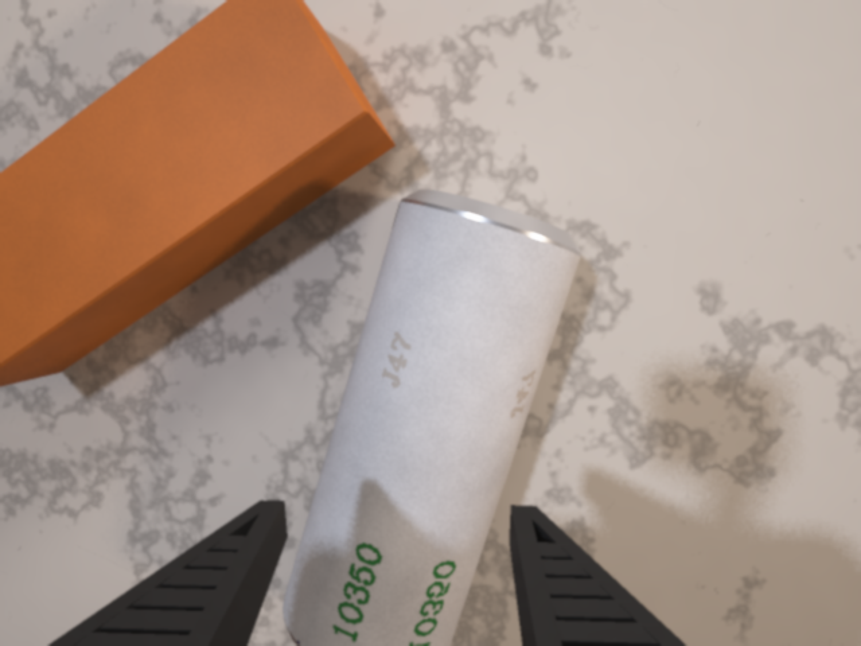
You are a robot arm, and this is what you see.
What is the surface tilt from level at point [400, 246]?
about 51°

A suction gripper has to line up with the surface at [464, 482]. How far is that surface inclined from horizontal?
about 33°

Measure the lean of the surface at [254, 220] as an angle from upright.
about 0°

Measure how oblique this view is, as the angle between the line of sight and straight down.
about 8°

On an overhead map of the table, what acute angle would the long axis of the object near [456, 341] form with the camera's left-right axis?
about 73°

